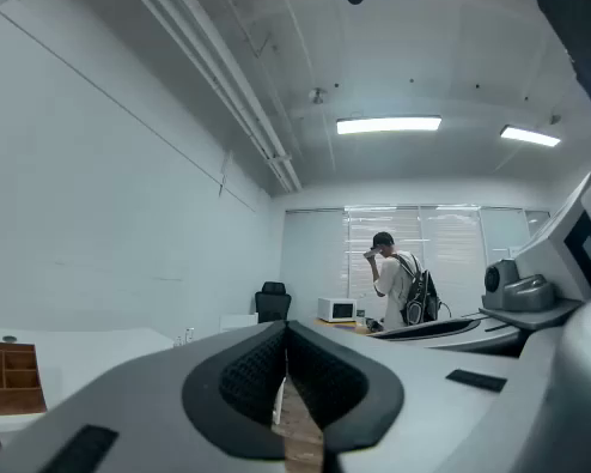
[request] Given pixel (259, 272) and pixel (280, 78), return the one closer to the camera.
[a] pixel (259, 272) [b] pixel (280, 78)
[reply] b
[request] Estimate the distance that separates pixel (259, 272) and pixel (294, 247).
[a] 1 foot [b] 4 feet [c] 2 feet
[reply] c
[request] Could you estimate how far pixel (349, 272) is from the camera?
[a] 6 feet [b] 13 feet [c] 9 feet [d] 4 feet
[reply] c
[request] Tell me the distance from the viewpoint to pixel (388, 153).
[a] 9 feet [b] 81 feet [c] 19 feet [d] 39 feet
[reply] a
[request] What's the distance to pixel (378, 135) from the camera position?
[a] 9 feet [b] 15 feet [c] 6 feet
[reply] a
